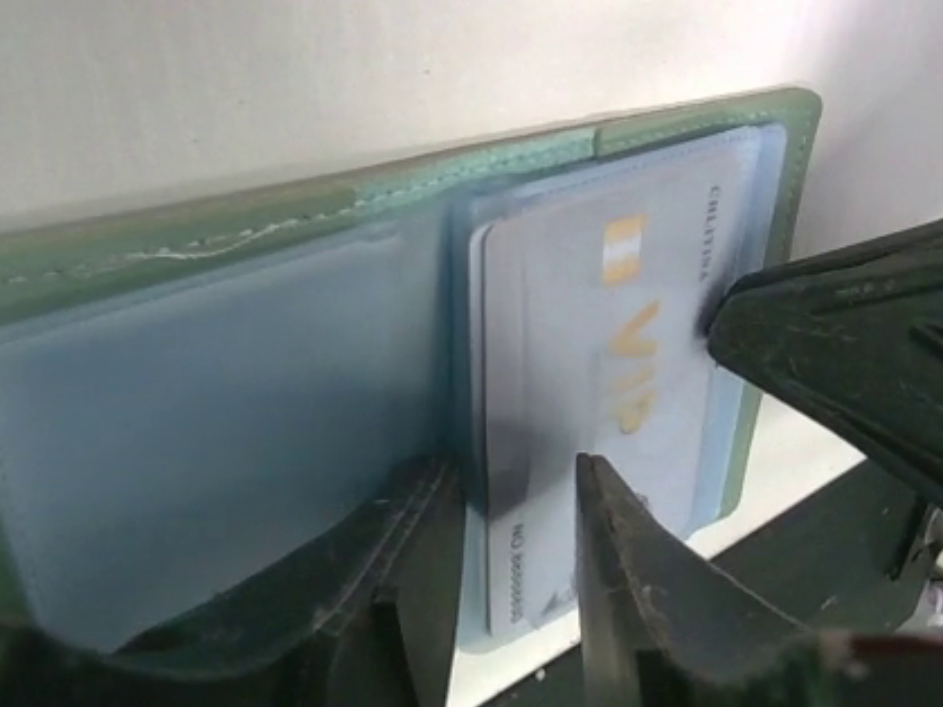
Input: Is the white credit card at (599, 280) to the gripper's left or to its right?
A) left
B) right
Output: B
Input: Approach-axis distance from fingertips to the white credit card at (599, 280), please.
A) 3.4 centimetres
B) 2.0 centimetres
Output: B
